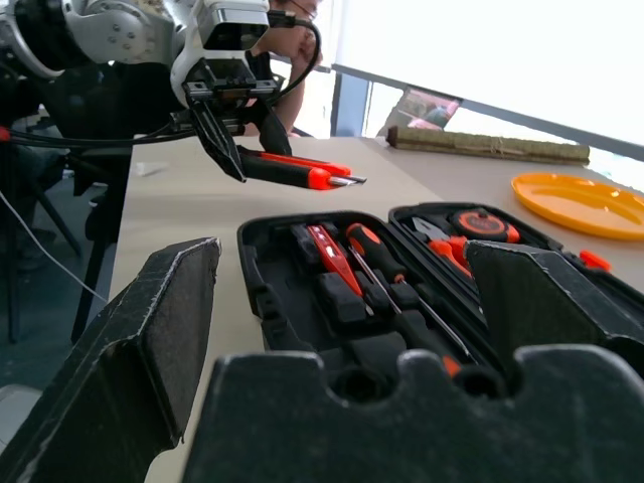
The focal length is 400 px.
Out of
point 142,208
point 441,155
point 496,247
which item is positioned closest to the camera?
point 496,247

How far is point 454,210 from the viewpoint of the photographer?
438 millimetres

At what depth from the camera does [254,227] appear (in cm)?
34.9

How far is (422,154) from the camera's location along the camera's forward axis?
2.317ft

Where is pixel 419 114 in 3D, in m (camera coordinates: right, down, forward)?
(0.281, -0.344, 1.125)

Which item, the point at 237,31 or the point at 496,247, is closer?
the point at 496,247

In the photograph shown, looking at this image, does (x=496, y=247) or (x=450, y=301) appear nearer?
(x=496, y=247)

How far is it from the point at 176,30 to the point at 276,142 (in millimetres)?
130

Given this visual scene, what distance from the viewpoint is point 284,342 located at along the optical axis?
233 mm

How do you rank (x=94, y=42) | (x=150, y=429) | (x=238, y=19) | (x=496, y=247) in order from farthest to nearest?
(x=94, y=42) > (x=238, y=19) > (x=496, y=247) > (x=150, y=429)

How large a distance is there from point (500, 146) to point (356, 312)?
0.589m

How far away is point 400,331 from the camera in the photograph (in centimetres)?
25.6

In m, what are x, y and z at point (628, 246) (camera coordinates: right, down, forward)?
(0.358, 0.012, 0.459)

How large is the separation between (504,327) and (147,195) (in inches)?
17.46

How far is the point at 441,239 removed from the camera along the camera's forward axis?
362mm

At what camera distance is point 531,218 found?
49.9 cm

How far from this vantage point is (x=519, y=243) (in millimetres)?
394

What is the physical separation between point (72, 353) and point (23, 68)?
402 mm

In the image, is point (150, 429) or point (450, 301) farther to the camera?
point (450, 301)

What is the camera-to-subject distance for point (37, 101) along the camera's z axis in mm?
373

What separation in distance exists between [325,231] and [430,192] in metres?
0.236

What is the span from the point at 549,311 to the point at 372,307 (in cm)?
21.5

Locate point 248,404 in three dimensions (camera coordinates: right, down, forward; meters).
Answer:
(-0.008, 0.019, 0.044)
